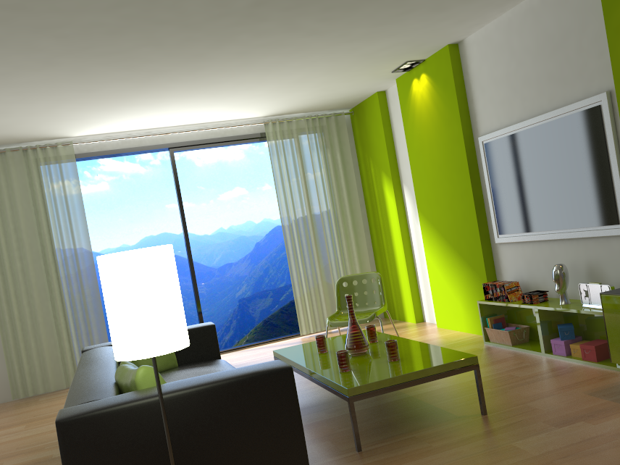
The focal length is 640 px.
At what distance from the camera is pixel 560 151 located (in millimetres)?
4597

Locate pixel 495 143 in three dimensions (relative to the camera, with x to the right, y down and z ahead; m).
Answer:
(1.55, -0.74, 5.33)

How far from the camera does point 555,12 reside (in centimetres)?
448

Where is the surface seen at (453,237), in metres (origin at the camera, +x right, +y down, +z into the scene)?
(1.37, 0.05, 6.09)

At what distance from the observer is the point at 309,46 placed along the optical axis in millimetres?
5050

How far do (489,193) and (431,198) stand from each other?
92 cm

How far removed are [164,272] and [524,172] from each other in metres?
3.50

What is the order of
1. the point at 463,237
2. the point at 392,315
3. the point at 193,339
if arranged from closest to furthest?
the point at 193,339
the point at 463,237
the point at 392,315

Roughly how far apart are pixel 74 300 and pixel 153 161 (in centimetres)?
693

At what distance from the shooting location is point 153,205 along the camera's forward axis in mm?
13346

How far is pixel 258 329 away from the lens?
13.7 m

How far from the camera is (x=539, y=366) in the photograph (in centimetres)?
447

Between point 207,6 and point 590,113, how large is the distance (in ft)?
8.45

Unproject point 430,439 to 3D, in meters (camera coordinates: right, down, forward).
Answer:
(0.65, 1.11, 3.40)

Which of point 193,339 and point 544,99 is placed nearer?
point 544,99

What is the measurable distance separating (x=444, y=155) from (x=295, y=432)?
3779mm

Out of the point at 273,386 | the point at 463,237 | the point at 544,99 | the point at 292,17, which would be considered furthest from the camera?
the point at 463,237

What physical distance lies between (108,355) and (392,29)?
10.4 ft

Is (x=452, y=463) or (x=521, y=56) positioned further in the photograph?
(x=521, y=56)

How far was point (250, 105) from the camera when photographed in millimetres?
6815

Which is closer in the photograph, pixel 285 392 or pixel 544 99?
pixel 285 392

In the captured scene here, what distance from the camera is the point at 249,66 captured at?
533 cm

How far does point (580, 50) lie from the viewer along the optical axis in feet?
14.1
